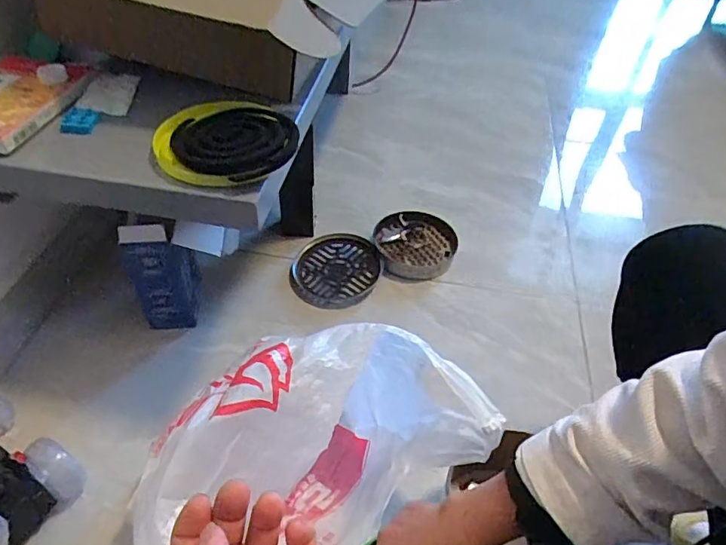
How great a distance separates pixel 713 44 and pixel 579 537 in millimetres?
1557

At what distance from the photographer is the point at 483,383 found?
700 mm

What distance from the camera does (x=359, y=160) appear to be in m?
1.050

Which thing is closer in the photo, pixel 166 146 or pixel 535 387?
pixel 166 146

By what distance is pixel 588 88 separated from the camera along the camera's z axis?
2109mm

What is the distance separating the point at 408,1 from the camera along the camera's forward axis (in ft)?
5.041

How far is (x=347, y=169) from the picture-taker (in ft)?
3.279

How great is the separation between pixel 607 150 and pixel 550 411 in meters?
2.228

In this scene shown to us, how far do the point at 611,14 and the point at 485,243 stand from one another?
1622 millimetres

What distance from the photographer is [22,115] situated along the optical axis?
1.686ft

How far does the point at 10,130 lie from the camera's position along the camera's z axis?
1.623 ft

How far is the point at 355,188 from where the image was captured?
96.9 centimetres

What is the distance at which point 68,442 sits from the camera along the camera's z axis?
0.616 metres

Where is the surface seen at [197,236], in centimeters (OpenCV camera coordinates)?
(-20.5, -4.5, 62.6)

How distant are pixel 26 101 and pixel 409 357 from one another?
19.27 inches

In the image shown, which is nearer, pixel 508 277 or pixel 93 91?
pixel 93 91

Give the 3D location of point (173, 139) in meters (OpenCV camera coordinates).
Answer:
(-0.188, -0.131, 0.502)

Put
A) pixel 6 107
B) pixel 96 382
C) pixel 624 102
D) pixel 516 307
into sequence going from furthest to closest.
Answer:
pixel 624 102
pixel 516 307
pixel 96 382
pixel 6 107

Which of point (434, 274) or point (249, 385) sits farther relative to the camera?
point (434, 274)

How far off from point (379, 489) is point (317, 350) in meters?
0.178

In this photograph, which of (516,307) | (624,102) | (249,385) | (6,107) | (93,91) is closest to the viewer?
(249,385)

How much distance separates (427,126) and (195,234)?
73.9 cm

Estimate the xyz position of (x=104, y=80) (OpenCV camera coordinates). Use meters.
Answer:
(-0.301, -0.223, 0.585)
